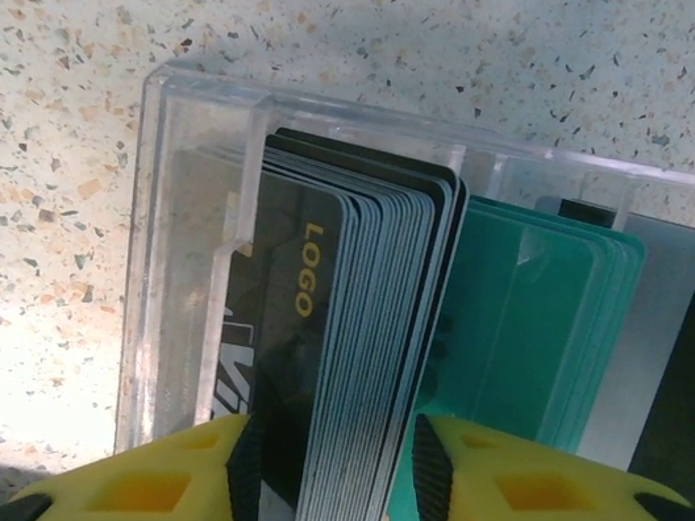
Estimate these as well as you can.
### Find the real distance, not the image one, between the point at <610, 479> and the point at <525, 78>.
Looks like 11.1 centimeters.

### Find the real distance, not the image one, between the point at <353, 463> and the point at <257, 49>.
Looks like 9.2 centimeters.

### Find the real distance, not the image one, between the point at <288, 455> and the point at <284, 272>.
Looks like 3.1 centimeters.

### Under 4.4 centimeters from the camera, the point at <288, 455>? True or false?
false

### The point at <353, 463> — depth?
Close to 8.9 centimeters.

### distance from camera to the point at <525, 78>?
About 14.3 centimeters from the camera.

